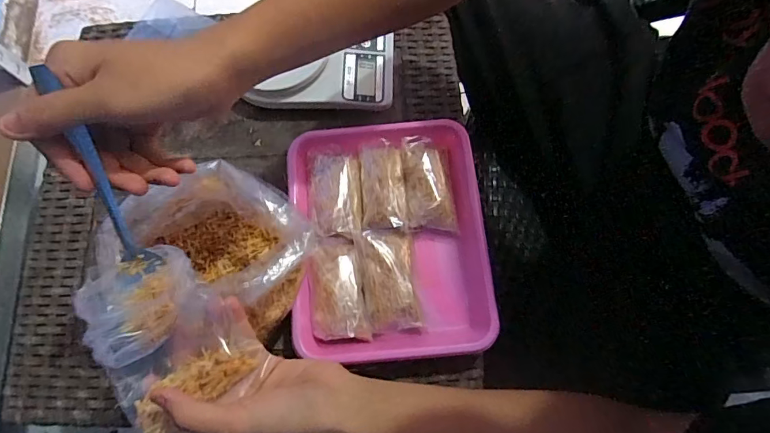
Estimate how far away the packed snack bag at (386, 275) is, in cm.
41.1
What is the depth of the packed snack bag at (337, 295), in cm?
40.2
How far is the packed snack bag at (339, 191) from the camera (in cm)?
43.3
